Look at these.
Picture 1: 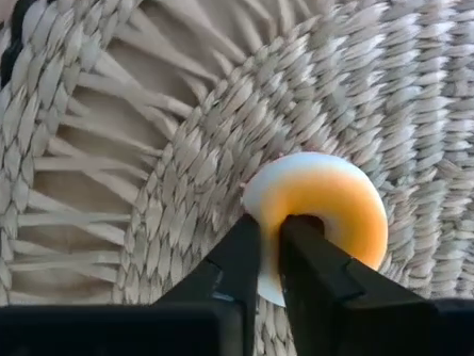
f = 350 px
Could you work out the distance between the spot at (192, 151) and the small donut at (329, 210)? Approx. 1.8 inches.
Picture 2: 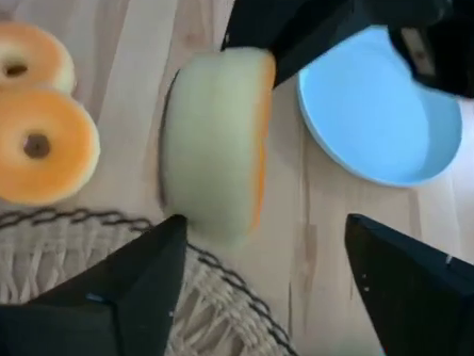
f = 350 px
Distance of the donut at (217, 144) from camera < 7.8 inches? Yes.
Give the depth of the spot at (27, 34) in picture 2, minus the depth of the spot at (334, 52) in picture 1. 6.1 inches.
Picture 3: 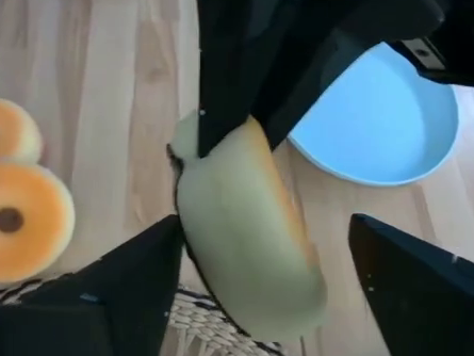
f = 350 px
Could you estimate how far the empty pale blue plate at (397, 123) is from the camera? Approx. 13.2 inches.
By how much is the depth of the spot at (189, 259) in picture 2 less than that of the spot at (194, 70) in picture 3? 2.7 inches.
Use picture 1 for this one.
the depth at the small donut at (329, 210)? Approx. 4.0 inches.
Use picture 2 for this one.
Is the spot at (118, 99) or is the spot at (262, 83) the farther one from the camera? The spot at (118, 99).
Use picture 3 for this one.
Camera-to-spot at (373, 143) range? Approx. 12.8 inches.
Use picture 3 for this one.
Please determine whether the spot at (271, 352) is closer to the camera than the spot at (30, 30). Yes.
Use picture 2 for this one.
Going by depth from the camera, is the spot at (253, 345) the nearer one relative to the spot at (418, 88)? Yes.
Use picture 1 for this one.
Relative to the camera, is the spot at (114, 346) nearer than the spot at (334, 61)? Yes.
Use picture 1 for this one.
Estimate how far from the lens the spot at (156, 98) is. Approx. 4.2 inches.
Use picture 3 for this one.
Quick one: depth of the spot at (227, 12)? Approx. 4.0 inches.
